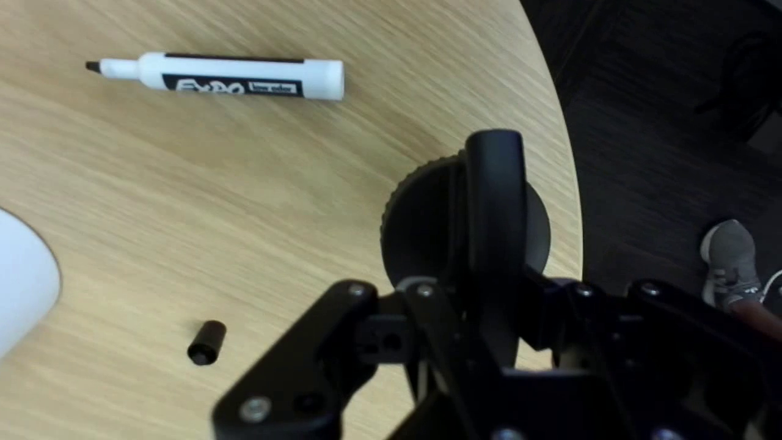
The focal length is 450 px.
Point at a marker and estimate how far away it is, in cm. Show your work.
Location: (237, 75)
Endpoints: (87, 68), (343, 80)
Apparent size = √((343 − 87)² + (80 − 68)²) = 256 px
Actual size ≈ 12.2 cm
Distance = focal length × actual size ÷ apparent size = 450 × 12.2 ÷ 256 = 21.4 cm
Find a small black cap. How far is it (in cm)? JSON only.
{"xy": [208, 343], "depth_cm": 27.4}
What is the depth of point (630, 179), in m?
1.096
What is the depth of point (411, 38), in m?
0.218
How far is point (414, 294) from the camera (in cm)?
12.4
